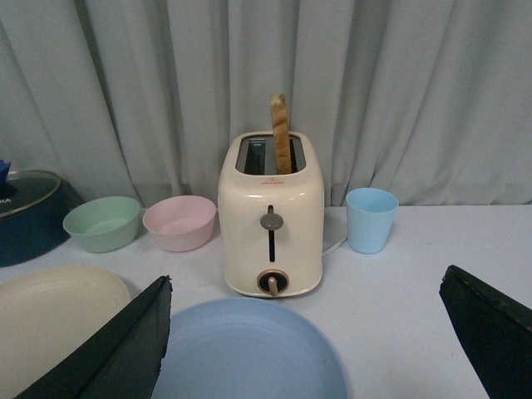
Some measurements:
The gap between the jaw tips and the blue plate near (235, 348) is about 299 mm.
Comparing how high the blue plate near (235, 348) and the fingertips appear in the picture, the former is lower.
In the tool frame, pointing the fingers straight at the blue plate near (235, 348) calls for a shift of 42 mm left and 251 mm down.
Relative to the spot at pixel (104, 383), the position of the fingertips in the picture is higher.
